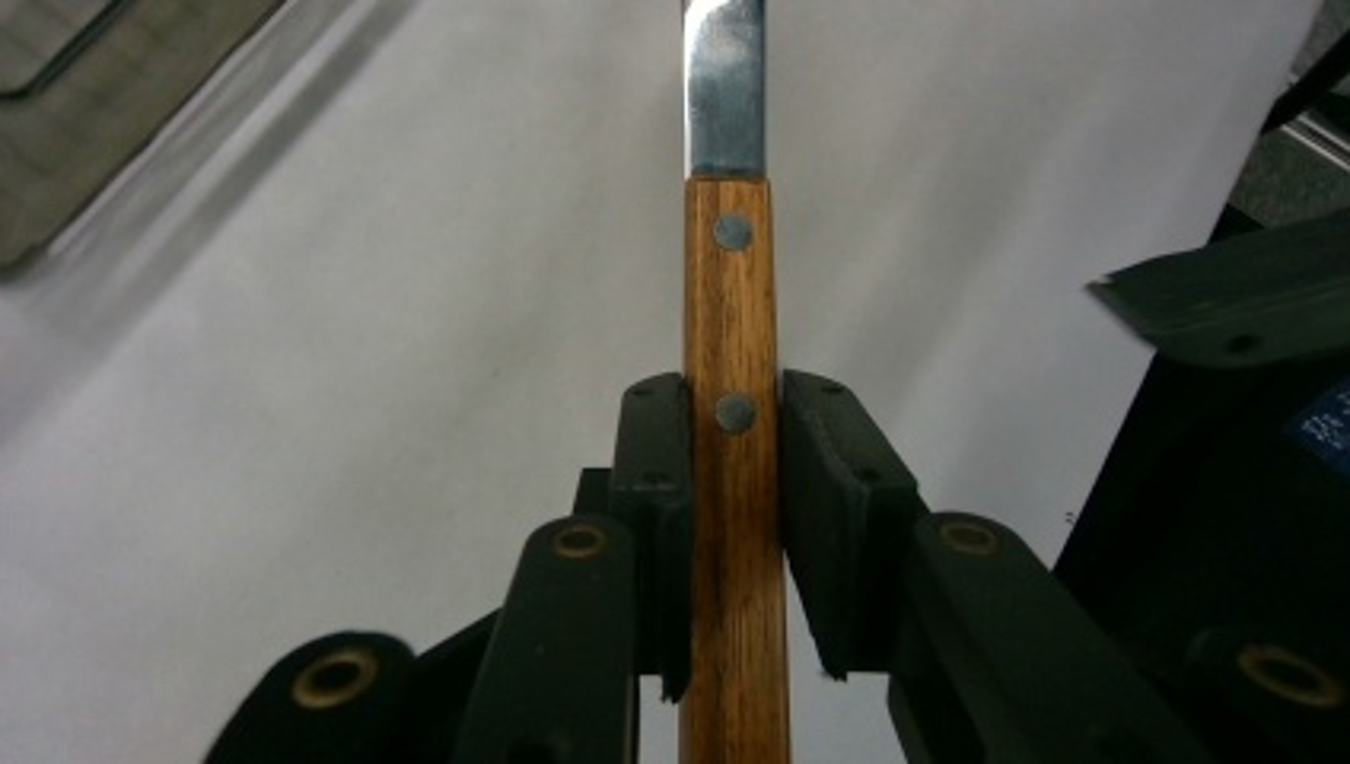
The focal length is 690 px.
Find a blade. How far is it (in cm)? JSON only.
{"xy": [737, 62], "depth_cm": 9.5}
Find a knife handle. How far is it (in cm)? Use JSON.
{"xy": [733, 714], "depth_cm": 8.2}
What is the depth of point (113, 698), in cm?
14.6
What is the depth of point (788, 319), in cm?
17.9
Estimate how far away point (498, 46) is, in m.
0.181
